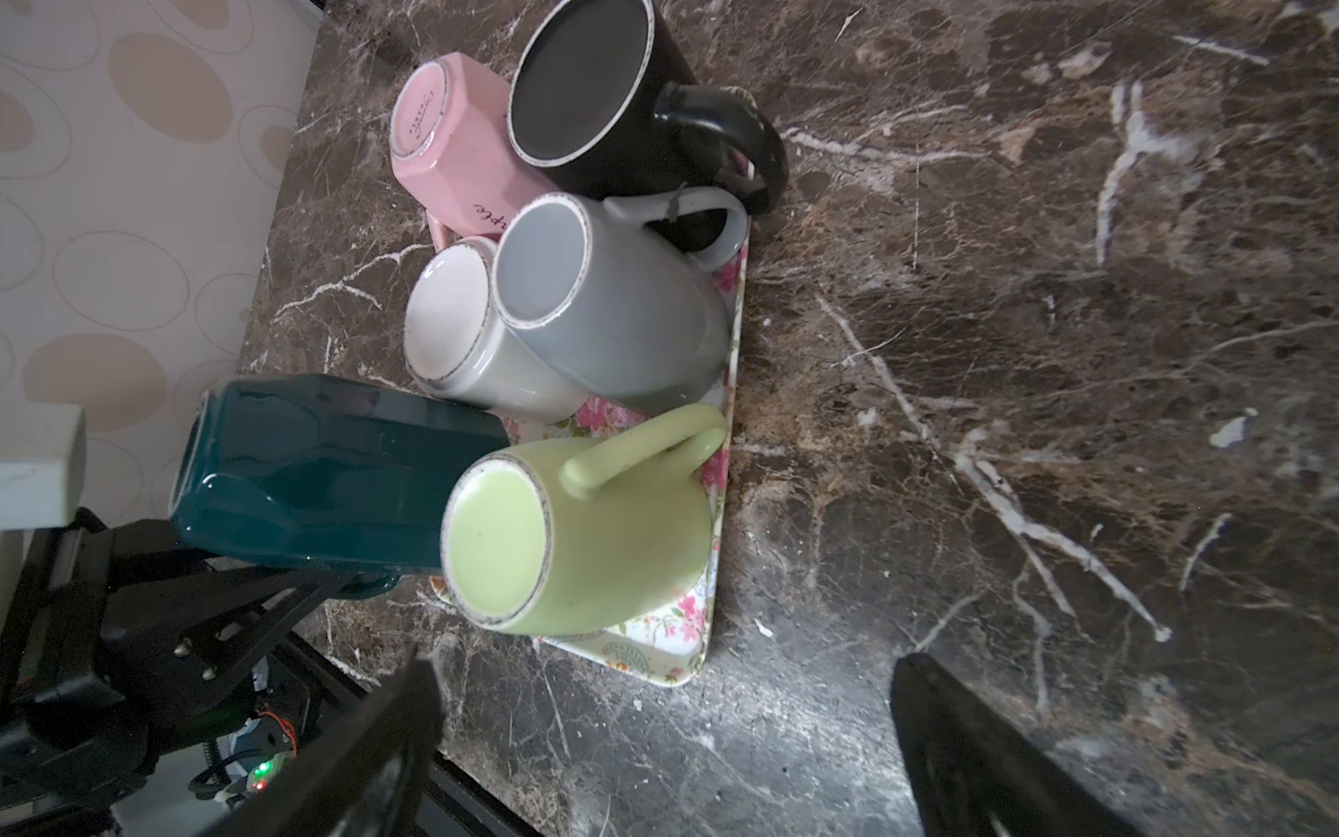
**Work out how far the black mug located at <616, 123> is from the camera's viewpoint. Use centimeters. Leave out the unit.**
18.1

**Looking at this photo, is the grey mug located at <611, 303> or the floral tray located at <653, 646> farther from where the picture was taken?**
floral tray

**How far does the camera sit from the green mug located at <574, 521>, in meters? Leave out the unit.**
0.167

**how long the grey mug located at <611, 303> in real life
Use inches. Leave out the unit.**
4.2

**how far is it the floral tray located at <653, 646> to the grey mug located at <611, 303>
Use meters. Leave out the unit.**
0.167

